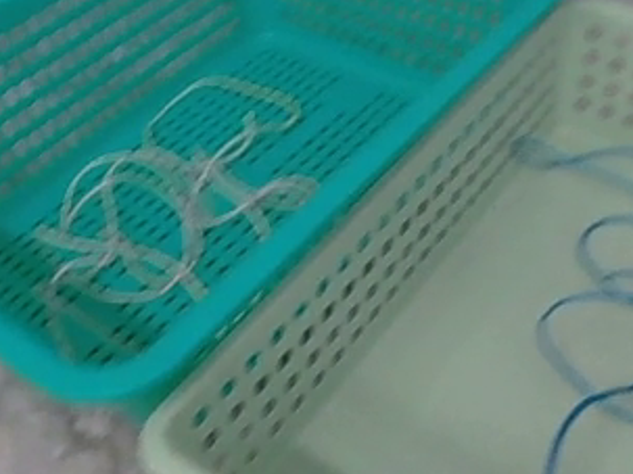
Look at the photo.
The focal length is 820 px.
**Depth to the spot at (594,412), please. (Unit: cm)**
35.0 centimeters.

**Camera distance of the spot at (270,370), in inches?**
12.7 inches.

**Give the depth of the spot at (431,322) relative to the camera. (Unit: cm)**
39.6 centimeters.

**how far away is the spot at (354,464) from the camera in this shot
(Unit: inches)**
13.6 inches.

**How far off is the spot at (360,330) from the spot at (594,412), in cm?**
11.0 centimeters.

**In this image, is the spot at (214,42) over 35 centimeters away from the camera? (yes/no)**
Yes.

